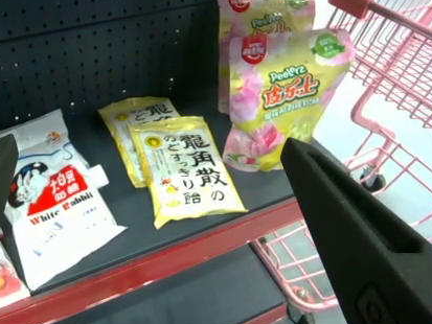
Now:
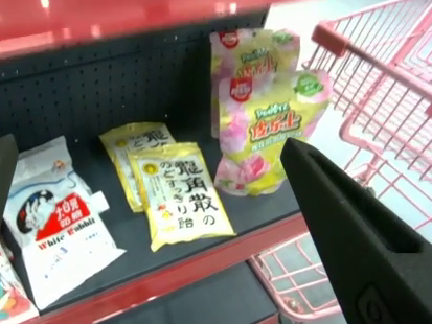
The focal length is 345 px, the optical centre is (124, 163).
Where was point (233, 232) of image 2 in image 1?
[244, 208]
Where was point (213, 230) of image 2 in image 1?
[223, 206]
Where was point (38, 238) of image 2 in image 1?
[30, 213]
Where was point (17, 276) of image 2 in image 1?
[6, 254]
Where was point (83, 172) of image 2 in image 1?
[80, 145]
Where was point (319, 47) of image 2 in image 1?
[337, 10]
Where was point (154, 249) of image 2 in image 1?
[157, 226]
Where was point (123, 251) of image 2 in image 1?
[124, 228]
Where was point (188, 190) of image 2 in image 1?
[195, 164]
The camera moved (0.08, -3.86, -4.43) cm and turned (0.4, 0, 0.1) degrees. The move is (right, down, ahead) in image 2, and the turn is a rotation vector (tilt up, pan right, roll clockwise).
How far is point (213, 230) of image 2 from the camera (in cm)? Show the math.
Match in image 1: (223, 206)
Lens distortion: small
Corrected for the turn = (223, 206) rotated by (-0.4, 0, -0.1) degrees = (223, 208)
Disparity in y = 208 − 230 = -22 px
Pixels from centre = 208 − 163 = 45 px
Depth = (focal length × move down − pixels from centre × move ahead) / disparity = (345 × (-3.86) − 45 × (-4.43)) / (-22) = (-1331.7 − (-199.35)) / (-22) = -1132.35 / (-22) = 51.5 cm
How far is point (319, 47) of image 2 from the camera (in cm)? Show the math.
Match in image 1: (337, 10)
Lens distortion: small
Corrected for the turn = (337, 10) rotated by (-0.4, 0, -0.1) degrees = (336, 13)
Disparity in y = 13 − 47 = -34 px
Pixels from centre = 13 − 163 = -150 px
Depth = (focal length × move down − pixels from centre × move ahead) / disparity = (345 × (-3.86) − (-150) × (-4.43)) / (-34) = (-1331.7 − 664.5) / (-34) = -1996.2 / (-34) = 58.7 cm
